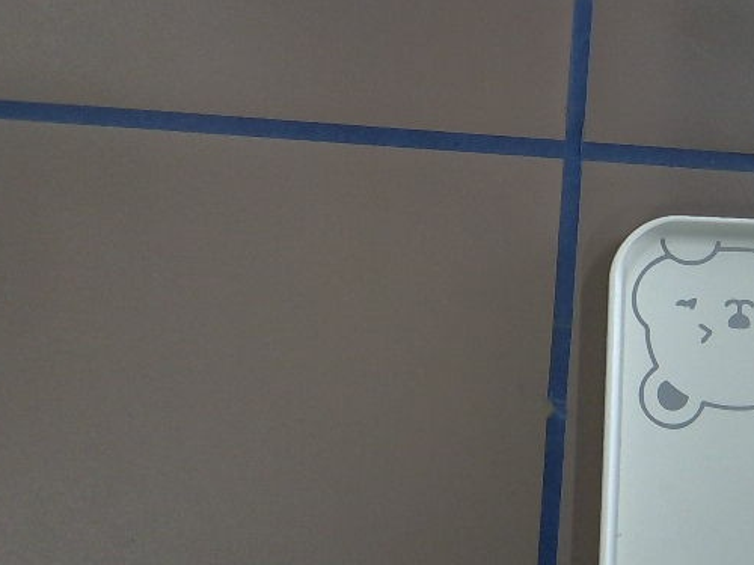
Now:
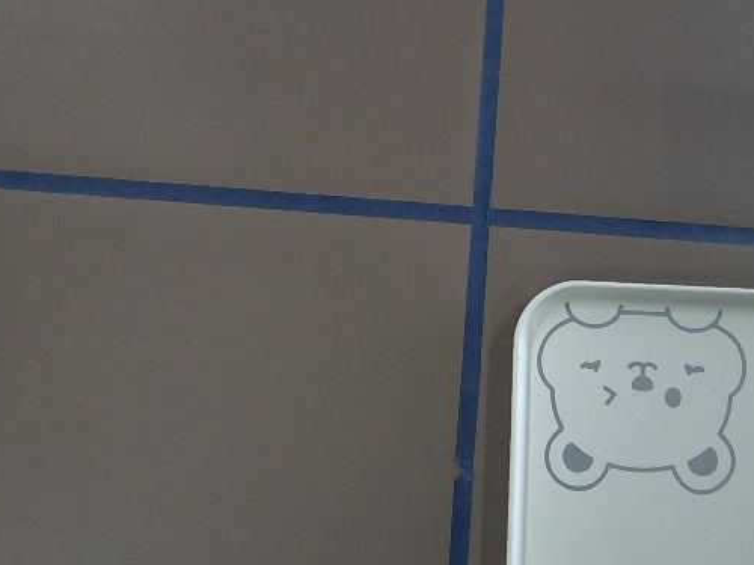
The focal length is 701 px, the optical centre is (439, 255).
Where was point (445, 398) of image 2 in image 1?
[537, 336]
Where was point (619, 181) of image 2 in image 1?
[716, 113]
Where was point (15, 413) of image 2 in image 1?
[106, 352]
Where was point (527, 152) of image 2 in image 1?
[620, 83]
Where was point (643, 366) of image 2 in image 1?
[740, 304]
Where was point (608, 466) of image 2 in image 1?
[703, 404]
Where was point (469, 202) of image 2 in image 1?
[561, 136]
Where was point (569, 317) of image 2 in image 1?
[665, 253]
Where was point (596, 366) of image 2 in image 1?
[692, 304]
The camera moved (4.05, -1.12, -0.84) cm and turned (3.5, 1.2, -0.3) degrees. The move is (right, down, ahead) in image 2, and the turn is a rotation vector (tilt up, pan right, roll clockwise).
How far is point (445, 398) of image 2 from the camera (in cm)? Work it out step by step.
In image 1: (537, 336)
Lens distortion: small
Corrected for the turn = (537, 336) rotated by (-3.5, -1.2, 0.3) degrees = (522, 380)
Shift in x = 522 - 445 = 77 px
Pixels from centre = 522 - 439 = 83 px
Depth = (focal length * move right - pixels from centre * move ahead) / shift = (701 * 4.05 - 83 * (-0.84)) / 77 = (2839.05 - (-69.72)) / 77 = 2908.77 / 77 = 37.8 cm
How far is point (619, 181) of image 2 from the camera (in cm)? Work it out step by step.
In image 1: (716, 113)
Lens distortion: small
Corrected for the turn = (716, 113) rotated by (-3.5, -1.2, 0.3) degrees = (697, 159)
Shift in x = 697 - 619 = 78 px
Pixels from centre = 697 - 439 = 258 px
Depth = (focal length * move right - pixels from centre * move ahead) / shift = (701 * 4.05 - 258 * (-0.84)) / 78 = (2839.05 - (-216.72)) / 78 = 3055.77 / 78 = 39.2 cm
